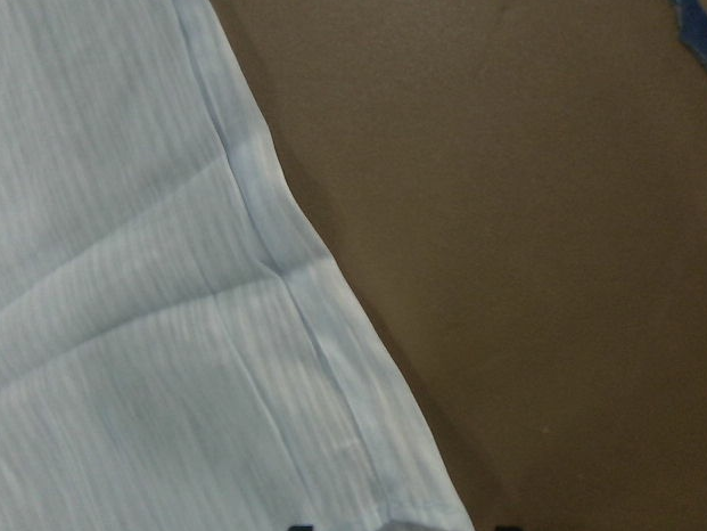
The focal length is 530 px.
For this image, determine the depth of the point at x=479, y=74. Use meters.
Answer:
0.163 meters
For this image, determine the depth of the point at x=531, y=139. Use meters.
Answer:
0.158 meters
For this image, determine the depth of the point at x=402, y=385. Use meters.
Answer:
0.161 meters
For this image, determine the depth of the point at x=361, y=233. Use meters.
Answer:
0.168 meters
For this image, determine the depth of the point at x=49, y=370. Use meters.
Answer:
0.188 meters
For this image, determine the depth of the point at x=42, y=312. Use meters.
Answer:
0.190 meters
